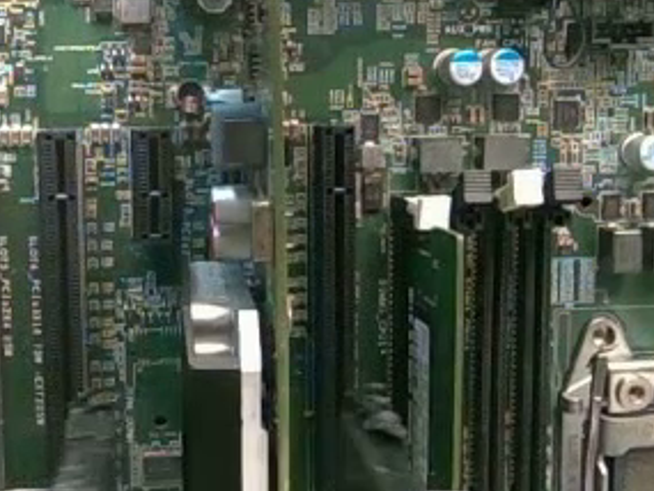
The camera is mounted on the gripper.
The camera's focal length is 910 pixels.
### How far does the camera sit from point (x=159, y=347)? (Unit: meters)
0.211 meters

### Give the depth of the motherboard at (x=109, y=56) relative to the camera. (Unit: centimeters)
19.7 centimeters

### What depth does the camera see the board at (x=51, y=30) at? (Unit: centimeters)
19.3 centimeters

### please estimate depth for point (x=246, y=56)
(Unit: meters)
0.203 meters

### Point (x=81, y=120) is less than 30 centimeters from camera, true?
yes

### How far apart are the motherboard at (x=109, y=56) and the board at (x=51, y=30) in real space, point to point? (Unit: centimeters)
1.4 centimeters

